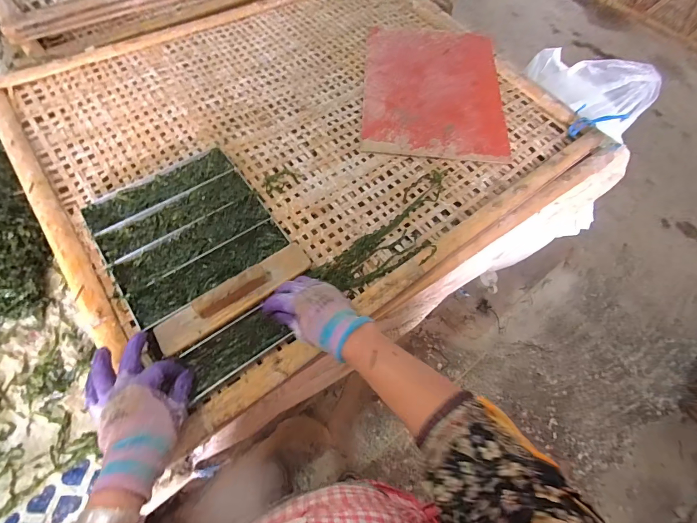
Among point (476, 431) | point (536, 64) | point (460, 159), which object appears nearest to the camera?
point (476, 431)

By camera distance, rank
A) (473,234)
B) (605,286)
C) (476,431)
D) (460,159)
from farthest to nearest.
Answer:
(605,286)
(460,159)
(473,234)
(476,431)

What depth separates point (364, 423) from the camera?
1.273m

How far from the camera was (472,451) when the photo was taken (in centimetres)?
32.7

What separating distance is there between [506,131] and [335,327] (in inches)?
22.72

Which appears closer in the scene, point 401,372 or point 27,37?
point 401,372

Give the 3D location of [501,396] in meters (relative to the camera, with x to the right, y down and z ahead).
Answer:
(0.585, 0.517, 1.340)

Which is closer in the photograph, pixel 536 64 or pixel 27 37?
pixel 27 37

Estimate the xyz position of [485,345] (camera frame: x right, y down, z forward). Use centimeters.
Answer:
(54.4, 33.3, 139.0)

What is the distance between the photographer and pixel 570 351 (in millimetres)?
1501

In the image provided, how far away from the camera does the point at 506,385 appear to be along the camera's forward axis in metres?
1.360

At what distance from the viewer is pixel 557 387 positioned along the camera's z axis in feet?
4.697

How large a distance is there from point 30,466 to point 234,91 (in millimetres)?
720

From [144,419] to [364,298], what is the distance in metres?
0.317

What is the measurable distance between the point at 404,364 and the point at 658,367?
5.978ft

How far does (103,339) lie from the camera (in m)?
0.475

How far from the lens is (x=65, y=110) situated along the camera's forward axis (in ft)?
2.220

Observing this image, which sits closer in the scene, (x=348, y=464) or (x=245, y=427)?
(x=245, y=427)

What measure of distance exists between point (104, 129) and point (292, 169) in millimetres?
367

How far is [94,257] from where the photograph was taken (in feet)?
1.783

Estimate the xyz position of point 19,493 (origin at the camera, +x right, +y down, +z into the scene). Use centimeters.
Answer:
(-44.5, 31.4, 47.3)

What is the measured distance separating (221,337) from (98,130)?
0.491 metres

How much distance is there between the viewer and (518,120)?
30.43 inches
